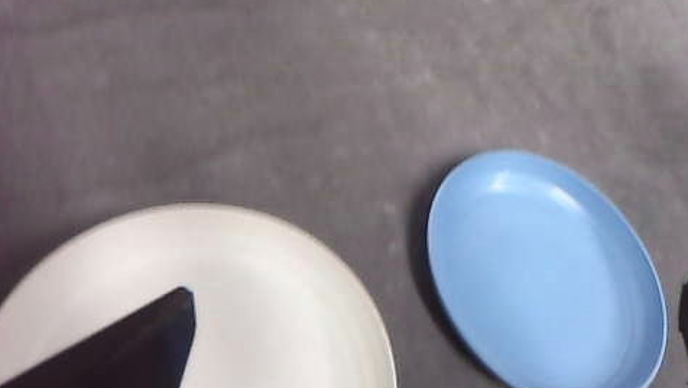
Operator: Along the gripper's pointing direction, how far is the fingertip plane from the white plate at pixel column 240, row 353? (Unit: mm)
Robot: Looks like 200 mm.
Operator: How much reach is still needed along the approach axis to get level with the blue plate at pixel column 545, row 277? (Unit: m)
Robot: 0.324 m in the pointing direction.
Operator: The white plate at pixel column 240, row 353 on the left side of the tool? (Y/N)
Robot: Y
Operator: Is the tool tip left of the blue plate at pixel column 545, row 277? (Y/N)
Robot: Y
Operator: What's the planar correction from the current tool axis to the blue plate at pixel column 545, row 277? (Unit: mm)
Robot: Go 79 mm right and 196 mm down.
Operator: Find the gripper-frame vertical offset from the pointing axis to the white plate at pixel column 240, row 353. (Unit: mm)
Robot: It's 168 mm down.
